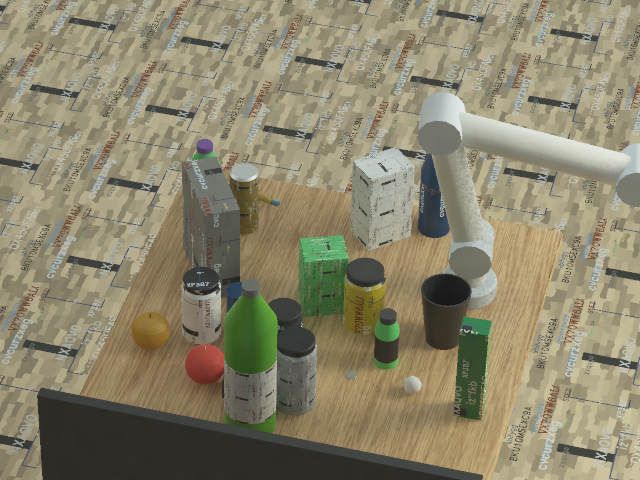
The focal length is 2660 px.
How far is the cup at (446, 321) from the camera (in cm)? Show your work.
Physical size ≈ 13.2 cm
Edge pixels: (446, 274), (446, 349)
Size in the image = 349 - 274 = 75 px
Distance from the camera = focal length × physical size / size in the image = 2660 × 13.2 / 75 = 468.2 cm
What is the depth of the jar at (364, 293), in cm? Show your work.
Physical size ≈ 13.8 cm
Edge pixels: (363, 334), (365, 258)
Size in the image = √((365 - 363)² + (334 - 258)²) = 76 px
Distance from the camera = focal length × physical size / size in the image = 2660 × 13.8 / 76 = 483.0 cm
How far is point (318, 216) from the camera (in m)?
4.952
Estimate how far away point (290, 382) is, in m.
4.482
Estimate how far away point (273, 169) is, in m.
6.210
